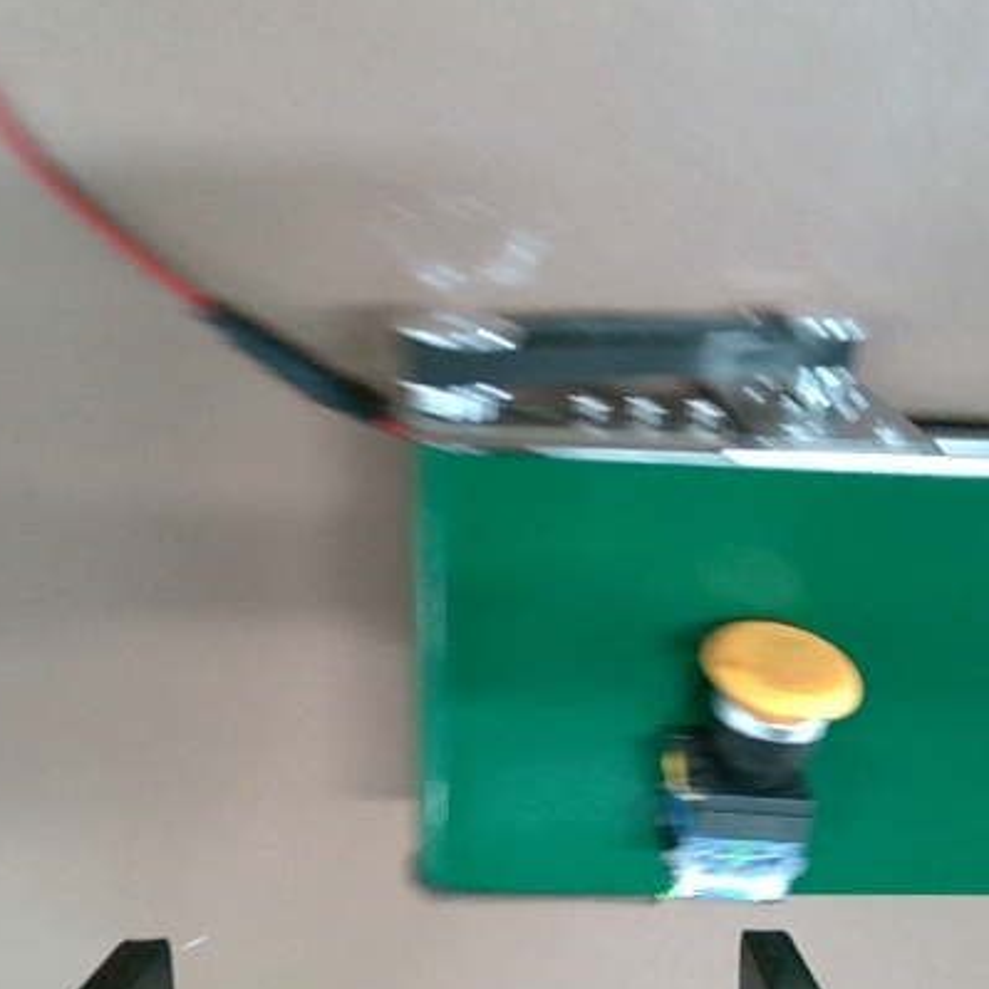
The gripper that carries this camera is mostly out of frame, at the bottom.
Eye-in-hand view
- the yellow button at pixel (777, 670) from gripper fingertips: 5.0 in
